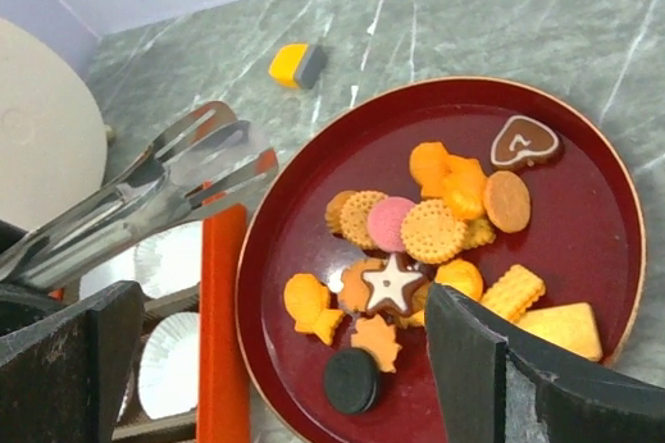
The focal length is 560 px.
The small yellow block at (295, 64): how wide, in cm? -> 5.5
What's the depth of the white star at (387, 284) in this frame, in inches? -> 15.4
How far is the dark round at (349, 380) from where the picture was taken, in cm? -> 38.4
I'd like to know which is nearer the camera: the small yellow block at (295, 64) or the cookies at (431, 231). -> cookies
